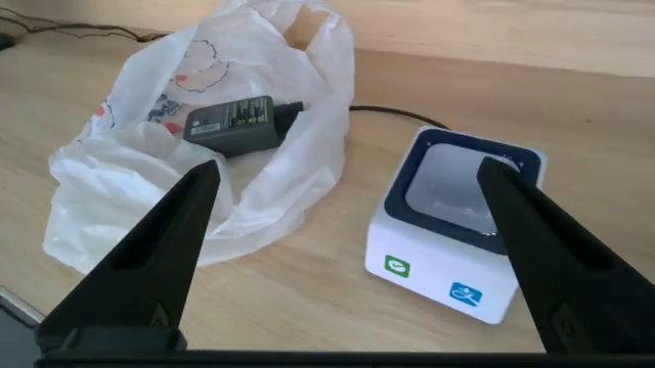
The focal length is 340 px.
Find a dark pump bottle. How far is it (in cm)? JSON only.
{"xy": [242, 127], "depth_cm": 35.4}
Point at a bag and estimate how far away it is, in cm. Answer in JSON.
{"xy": [228, 60], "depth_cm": 42.4}
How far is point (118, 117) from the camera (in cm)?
37.4
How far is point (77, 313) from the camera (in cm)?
6.3
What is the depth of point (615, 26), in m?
0.362
